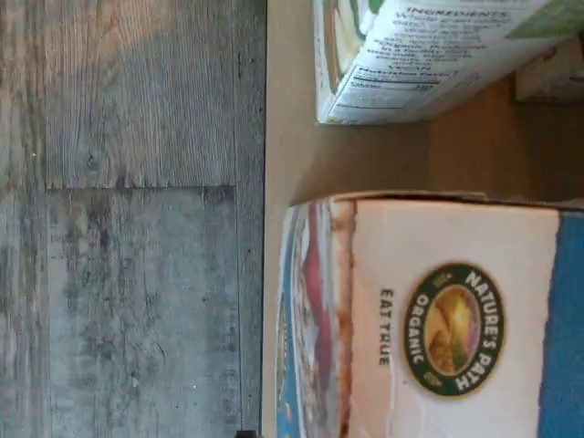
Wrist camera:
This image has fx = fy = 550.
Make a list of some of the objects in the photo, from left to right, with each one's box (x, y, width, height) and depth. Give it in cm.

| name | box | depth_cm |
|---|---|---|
| brown cardboard box | [262, 0, 322, 438] | 31.5 |
| white green food box | [274, 193, 310, 245] | 11.3 |
| white green food box | [314, 0, 270, 124] | 17.9 |
| white green food box | [516, 35, 68, 68] | 25.9 |

